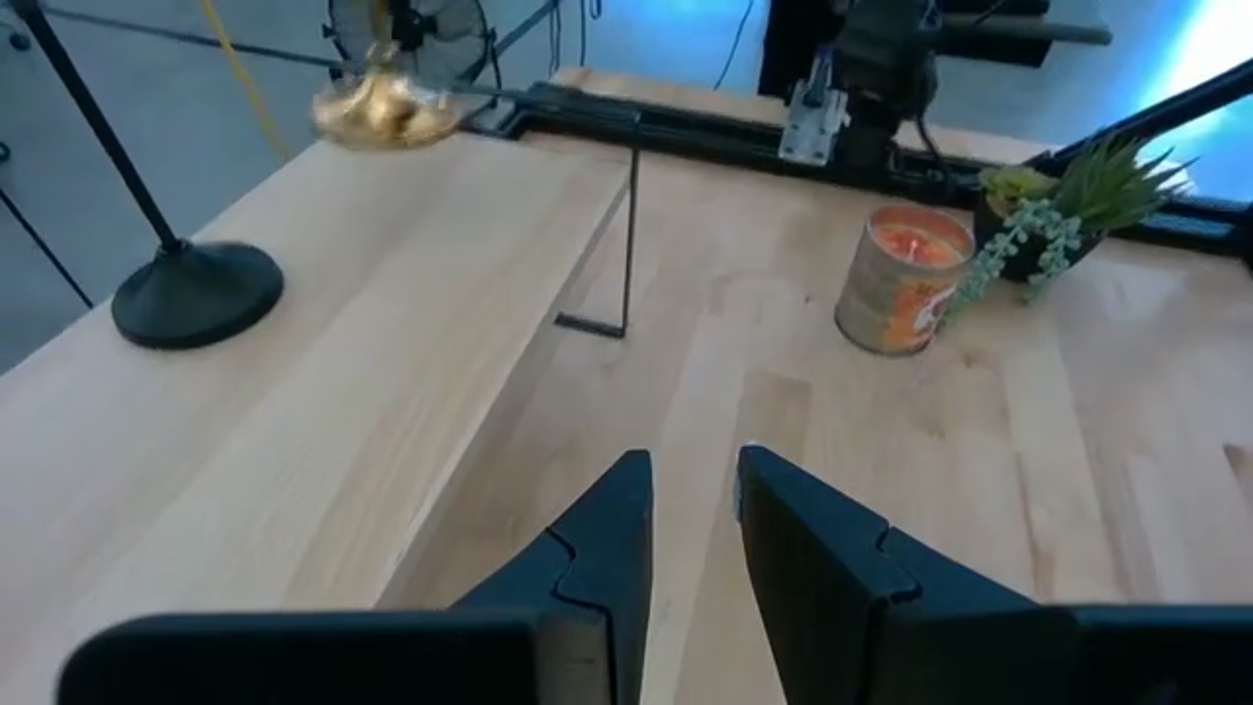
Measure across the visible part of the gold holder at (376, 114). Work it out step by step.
Physical size: about 4.2 cm
Opposite edges: (352, 77), (412, 147)
Size in the image = sqrt((412 - 352)^2 + (147 - 77)^2) = 92 px
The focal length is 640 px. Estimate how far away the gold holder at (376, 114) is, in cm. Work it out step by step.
Depth = focal length * physical size / size in the image = 640 * 4.2 / 92 = 29.2 cm
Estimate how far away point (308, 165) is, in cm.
37.4
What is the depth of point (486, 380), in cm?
26.5
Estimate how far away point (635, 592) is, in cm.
7.3
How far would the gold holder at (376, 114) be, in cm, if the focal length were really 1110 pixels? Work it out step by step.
Depth = focal length * physical size / size in the image = 1110 * 4.2 / 92 = 50.7 cm
